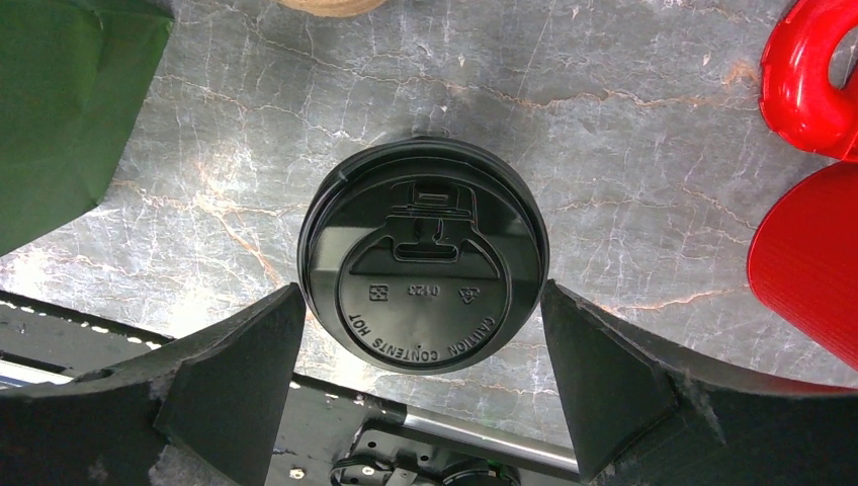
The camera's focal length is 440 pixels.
(1) What distance along the pointing axis separates the jaws from the green paper bag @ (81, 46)?
Solution: The green paper bag is 2.7 in ahead.
(2) How far left or right of the fingertips is the green paper bag?
Solution: 4.7 in to the left, roughly.
(3) Report fingertip-to-black lid range.
Solution: Close to 0.8 in.
